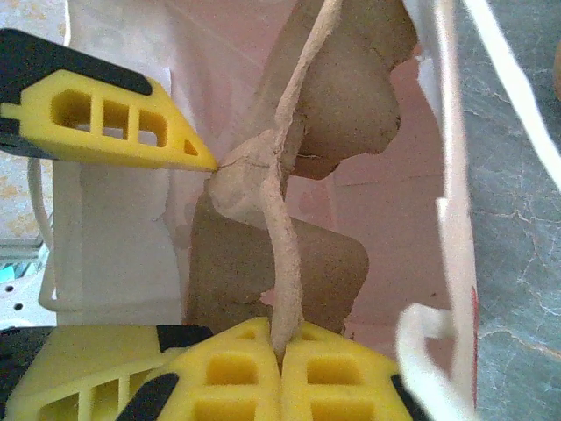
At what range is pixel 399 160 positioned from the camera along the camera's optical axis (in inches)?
12.52

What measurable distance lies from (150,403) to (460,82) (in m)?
0.34

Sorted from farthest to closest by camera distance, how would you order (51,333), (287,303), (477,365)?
(477,365), (51,333), (287,303)

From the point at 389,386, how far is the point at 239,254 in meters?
0.10

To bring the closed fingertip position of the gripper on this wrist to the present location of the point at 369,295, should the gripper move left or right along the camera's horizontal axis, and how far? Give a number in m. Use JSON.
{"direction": "right", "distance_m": 0.080}

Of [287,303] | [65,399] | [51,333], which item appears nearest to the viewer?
[287,303]

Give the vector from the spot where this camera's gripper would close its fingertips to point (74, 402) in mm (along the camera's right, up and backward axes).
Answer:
(-62, -22, -6)

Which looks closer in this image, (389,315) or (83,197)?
(83,197)

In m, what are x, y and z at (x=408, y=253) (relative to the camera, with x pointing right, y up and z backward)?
(0.113, -0.041, -0.308)

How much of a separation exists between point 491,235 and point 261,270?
224mm

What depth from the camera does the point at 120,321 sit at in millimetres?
134

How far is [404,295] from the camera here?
0.31 m

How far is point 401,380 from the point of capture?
6.2 cm

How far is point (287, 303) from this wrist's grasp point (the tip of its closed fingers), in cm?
2.2

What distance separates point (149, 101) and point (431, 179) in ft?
0.86

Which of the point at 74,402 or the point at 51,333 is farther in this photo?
the point at 51,333

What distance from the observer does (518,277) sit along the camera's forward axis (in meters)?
0.27

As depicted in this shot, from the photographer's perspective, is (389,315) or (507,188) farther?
(389,315)

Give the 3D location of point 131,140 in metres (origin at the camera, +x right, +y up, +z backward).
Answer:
(-0.047, 0.021, -0.106)

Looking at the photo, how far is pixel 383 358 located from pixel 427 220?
0.26 metres

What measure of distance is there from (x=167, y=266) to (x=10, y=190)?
57.0 centimetres

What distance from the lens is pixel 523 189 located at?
0.901 ft

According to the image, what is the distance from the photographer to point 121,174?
0.14m

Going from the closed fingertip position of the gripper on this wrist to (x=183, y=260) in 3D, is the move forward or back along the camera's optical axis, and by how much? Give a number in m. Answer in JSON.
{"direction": "forward", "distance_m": 0.058}

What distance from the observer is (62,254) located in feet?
0.42

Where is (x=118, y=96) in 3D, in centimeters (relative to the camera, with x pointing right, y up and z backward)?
(-5.0, 3.4, -10.3)

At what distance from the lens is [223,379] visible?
0.235 ft
